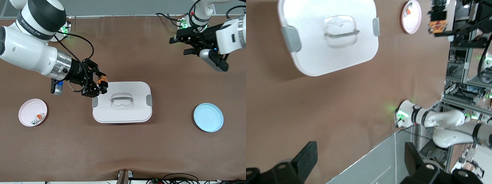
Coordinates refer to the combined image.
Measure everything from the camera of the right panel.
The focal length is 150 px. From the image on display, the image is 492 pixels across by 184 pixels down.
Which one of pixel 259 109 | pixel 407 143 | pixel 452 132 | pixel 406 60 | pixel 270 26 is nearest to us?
pixel 407 143

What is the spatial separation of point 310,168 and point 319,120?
58.8cm

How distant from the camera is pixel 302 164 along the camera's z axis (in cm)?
11.9

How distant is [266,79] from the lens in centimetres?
51.4

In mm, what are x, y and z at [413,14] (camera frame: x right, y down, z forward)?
(262, -475, 883)

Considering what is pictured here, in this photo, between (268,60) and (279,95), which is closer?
(268,60)

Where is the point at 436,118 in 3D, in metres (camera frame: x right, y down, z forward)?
(0.392, 0.148, 0.877)

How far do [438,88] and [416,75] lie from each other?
1.520ft

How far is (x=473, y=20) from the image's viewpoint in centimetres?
39.6

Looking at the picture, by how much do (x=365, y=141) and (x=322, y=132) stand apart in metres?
0.328

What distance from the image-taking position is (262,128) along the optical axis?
0.548 metres

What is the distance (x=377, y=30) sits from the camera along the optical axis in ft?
1.863

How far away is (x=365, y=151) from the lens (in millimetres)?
976

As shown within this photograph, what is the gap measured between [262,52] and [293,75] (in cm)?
12.0

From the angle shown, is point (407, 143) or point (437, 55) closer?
point (407, 143)

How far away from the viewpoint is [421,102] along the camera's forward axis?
129.3 cm

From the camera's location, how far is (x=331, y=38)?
46.4 cm
